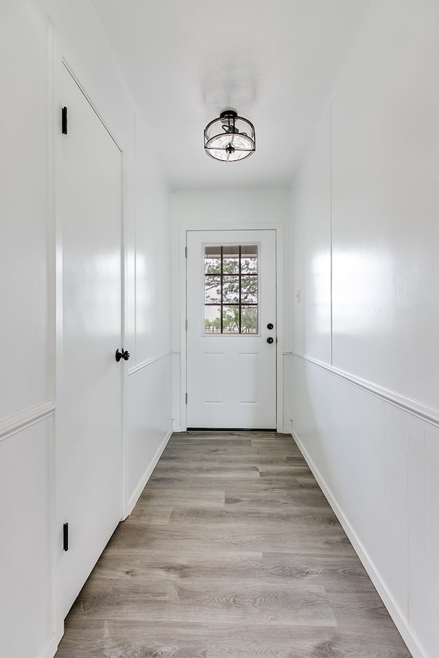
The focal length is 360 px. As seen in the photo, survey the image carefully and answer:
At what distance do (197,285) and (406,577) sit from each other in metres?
2.78

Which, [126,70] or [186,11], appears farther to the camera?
[126,70]

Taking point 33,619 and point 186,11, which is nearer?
point 33,619

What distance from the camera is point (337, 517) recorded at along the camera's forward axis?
1947mm

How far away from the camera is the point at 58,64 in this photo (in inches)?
47.4

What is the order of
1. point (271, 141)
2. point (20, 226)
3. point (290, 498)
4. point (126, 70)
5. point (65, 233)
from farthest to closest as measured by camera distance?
1. point (271, 141)
2. point (290, 498)
3. point (126, 70)
4. point (65, 233)
5. point (20, 226)

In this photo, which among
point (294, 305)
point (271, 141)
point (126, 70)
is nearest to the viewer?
point (126, 70)

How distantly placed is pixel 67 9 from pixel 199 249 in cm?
231

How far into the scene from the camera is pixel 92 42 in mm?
1495

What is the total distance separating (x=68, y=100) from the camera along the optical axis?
4.27 feet

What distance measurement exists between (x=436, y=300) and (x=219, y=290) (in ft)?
8.58

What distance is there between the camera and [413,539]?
3.85ft

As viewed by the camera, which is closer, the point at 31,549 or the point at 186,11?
the point at 31,549

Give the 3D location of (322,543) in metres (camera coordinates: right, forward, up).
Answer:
(0.50, 1.74, -1.04)

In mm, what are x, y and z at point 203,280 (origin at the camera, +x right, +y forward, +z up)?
(-160, 3557, 480)

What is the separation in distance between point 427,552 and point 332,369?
1.08 metres

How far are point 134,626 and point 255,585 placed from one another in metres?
0.49

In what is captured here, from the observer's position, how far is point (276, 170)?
307cm

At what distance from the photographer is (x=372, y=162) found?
1499mm

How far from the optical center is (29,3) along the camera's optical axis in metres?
1.04

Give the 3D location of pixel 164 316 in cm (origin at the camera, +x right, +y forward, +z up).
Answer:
(-49, 319, 11)

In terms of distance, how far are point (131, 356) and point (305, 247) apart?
1.61 meters

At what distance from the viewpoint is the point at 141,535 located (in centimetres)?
181
